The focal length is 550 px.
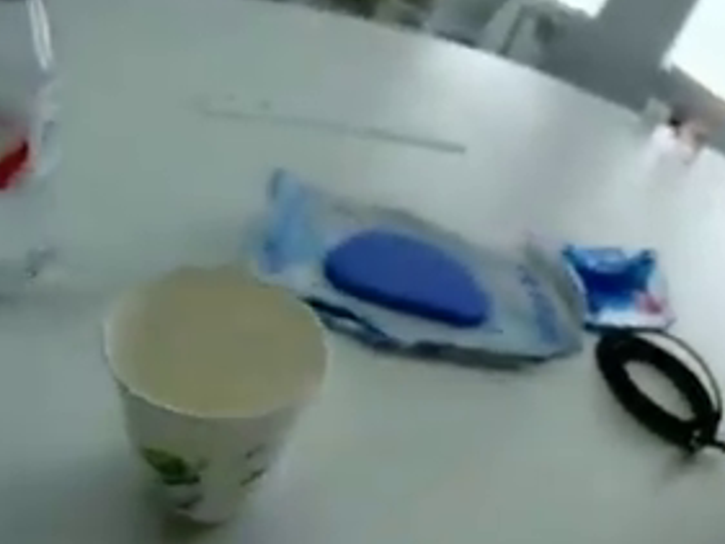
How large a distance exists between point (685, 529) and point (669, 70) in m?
2.878

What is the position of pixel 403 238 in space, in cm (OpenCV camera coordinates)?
(2.8, -2.3, 37.9)

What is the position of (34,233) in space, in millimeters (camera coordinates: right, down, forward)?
(-171, -26, 248)

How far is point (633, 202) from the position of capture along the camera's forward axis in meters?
0.686

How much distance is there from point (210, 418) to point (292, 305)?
0.057 meters

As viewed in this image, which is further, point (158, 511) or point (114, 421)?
point (114, 421)

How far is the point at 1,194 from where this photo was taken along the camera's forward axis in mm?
217

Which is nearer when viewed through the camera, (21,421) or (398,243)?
(21,421)

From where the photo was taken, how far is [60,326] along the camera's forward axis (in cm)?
24.9

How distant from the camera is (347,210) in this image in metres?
0.384

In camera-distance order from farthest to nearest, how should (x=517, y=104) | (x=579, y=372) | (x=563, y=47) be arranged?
(x=563, y=47)
(x=517, y=104)
(x=579, y=372)

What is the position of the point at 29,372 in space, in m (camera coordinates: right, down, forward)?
(-0.159, 0.040, 0.222)

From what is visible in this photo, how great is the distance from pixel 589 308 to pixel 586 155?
46.2 centimetres

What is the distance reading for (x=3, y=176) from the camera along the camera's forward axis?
213mm

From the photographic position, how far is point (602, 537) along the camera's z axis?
0.239 metres

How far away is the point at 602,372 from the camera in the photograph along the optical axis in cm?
35.0

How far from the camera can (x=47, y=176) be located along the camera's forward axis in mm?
236

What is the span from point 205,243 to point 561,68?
307.0 cm

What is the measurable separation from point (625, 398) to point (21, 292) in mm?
377

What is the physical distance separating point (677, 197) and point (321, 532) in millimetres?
850

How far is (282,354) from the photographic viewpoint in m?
0.190

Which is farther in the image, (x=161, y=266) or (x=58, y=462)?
(x=161, y=266)

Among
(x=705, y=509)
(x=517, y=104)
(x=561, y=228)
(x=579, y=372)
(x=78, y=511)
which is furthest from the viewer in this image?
(x=517, y=104)
